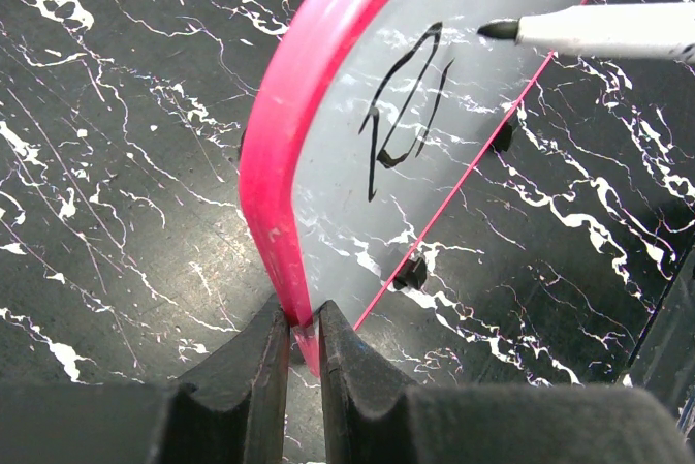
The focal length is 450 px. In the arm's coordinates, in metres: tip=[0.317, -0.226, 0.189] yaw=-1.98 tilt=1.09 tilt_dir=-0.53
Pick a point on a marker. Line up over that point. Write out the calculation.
Marker: pixel (693, 31)
Where the gripper would land: (252, 325)
Gap right in the image: about 0.048 m
Gap up in the image: about 0.040 m
Image right, in the arm's axes = (cos(yaw), sin(yaw)) = (cos(-1.98), sin(-1.98)) = (-0.398, -0.917)
Image up, in the arm's axes = (-sin(yaw), cos(yaw)) = (0.917, -0.398)
Move = gap right * image right + gap up * image up = 0.048 * (-0.398, -0.917) + 0.040 * (0.917, -0.398) = (0.018, -0.060) m
Target = tip + move = (0.317, -0.226) + (0.018, -0.060) = (0.335, -0.286) m
Length of the move = sqrt(0.018^2 + (-0.060)^2) = 0.063 m
Lined up already (within 0.02 m)? 0.063 >= 0.02, so no
